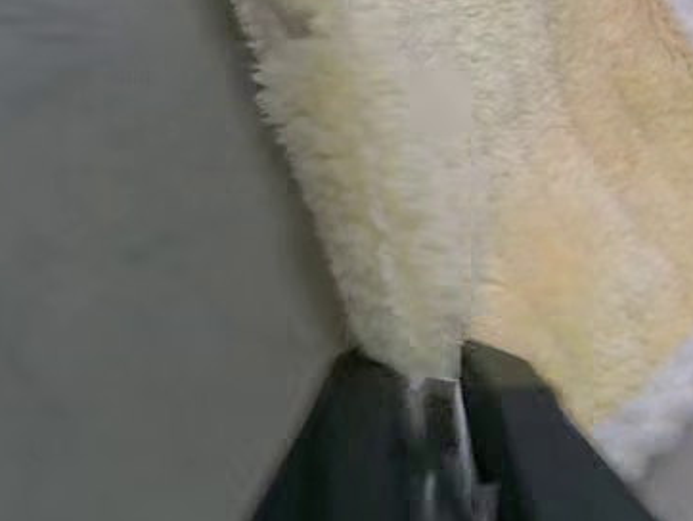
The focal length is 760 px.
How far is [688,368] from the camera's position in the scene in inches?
4.85

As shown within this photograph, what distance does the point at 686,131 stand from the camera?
0.145 meters

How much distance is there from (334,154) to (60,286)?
0.143 ft

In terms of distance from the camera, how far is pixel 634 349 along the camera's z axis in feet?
0.393

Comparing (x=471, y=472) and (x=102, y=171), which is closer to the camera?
(x=471, y=472)

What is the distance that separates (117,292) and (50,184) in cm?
1.8

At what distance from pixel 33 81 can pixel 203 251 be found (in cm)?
3.5

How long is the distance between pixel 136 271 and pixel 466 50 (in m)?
0.062

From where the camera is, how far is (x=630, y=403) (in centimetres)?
11.6

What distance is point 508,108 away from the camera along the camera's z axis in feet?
0.410

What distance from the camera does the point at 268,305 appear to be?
4.37 inches

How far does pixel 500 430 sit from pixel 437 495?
0.041 ft

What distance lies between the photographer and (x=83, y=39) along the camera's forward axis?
0.113 m

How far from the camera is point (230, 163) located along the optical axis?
115 millimetres

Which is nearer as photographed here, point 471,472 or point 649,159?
point 471,472

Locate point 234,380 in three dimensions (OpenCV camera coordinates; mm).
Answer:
(-16, 17, 107)

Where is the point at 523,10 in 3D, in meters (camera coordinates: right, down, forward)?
(0.031, -0.043, 0.133)

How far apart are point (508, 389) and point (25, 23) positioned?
3.41 inches

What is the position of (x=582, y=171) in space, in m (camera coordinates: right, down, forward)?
(0.041, -0.015, 0.130)

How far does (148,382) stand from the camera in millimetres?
104

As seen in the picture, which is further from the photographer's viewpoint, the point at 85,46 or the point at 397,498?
the point at 85,46
